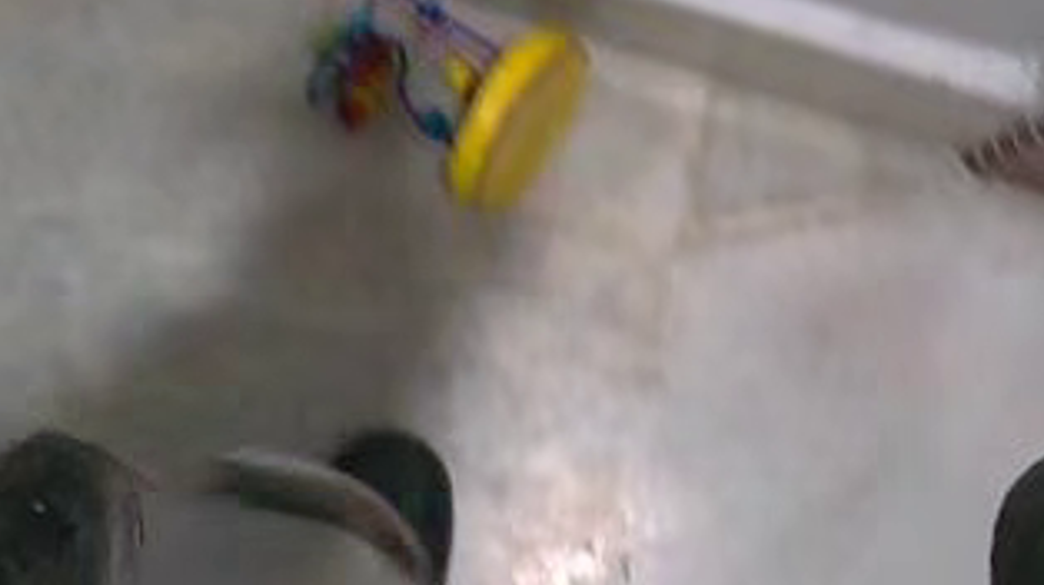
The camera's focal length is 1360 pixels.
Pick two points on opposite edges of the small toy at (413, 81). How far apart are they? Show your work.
Actual span ≈ 12.3 cm
Endpoints: (316, 48), (564, 134)
Span in pixels = sqrt((564 - 316)^2 + (134 - 48)^2) = 262 px
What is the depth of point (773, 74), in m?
0.597
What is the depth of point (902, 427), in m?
0.634
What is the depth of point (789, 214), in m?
0.631
